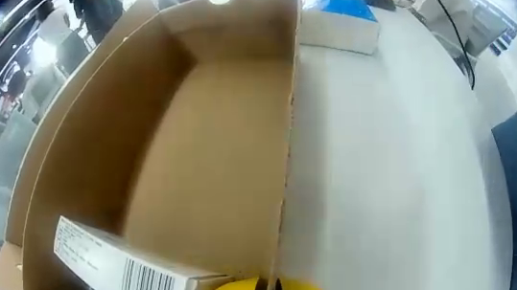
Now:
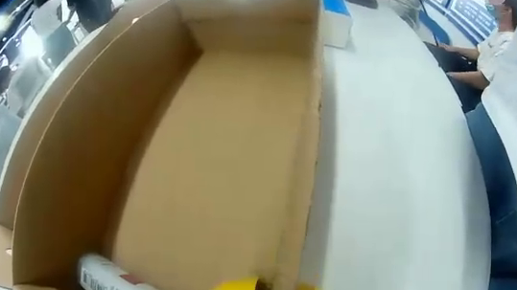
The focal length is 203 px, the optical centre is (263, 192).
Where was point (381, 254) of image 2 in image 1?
[419, 269]
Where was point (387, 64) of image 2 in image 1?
[415, 71]
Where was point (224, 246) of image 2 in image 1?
[269, 269]
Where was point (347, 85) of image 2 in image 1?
[382, 95]
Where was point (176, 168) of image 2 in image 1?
[211, 185]
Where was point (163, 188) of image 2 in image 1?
[198, 205]
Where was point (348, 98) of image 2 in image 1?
[384, 109]
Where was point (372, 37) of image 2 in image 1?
[397, 43]
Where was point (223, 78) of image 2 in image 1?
[255, 85]
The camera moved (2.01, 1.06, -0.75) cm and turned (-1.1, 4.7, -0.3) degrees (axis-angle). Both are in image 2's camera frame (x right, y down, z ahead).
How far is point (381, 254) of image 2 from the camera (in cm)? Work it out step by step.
Same point in image 1: (419, 269)
Lens distortion: too large to triangulate
Depth ≈ 13.0 cm
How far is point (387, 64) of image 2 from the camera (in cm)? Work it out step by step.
Same point in image 1: (415, 71)
Lens distortion: too large to triangulate
Depth ≈ 20.0 cm
